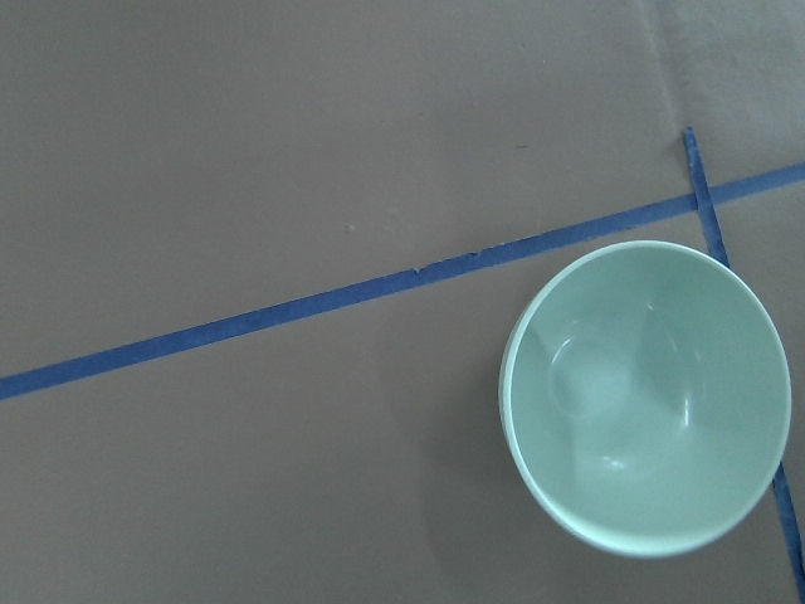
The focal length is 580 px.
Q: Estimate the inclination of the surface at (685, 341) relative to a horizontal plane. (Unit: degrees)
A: About 33 deg
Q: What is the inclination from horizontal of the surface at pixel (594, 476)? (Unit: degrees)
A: About 33 deg
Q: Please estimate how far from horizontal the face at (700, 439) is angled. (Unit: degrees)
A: About 41 deg
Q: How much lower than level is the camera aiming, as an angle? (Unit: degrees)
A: About 81 deg
